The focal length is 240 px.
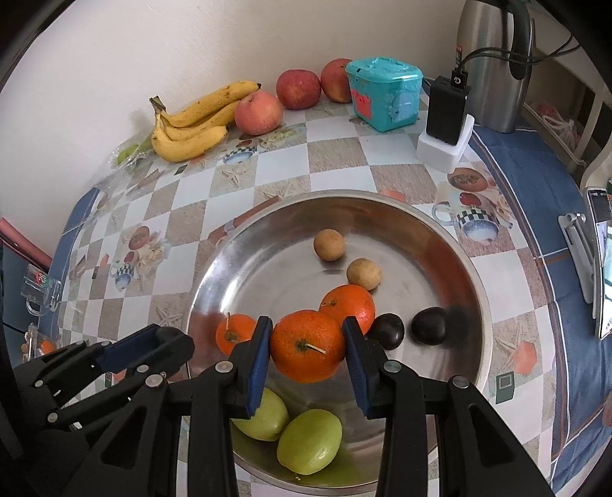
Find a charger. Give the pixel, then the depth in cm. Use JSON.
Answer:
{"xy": [448, 111], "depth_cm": 16.0}

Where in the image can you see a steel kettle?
(493, 65)

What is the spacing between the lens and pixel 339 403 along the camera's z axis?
152 mm

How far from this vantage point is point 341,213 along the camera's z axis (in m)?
0.195

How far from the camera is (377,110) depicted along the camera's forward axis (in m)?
0.232

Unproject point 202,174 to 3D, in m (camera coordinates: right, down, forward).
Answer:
(-0.149, -0.128, 0.300)

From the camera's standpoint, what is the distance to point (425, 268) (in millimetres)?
170

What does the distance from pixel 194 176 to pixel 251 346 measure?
302 millimetres

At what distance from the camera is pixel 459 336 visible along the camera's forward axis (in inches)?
5.41

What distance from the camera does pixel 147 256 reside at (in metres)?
0.265

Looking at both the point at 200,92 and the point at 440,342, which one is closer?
the point at 440,342

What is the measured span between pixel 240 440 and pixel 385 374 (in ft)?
0.440

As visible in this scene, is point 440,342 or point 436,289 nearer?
point 440,342

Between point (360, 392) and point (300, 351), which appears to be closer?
point (360, 392)

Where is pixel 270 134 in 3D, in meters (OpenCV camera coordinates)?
(-0.052, -0.190, 0.308)

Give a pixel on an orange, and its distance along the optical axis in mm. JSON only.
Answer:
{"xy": [308, 346], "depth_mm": 96}

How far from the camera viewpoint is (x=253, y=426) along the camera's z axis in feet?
0.418

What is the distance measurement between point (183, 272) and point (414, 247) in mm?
233

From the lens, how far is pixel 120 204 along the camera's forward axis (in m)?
0.350

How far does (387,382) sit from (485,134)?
361mm
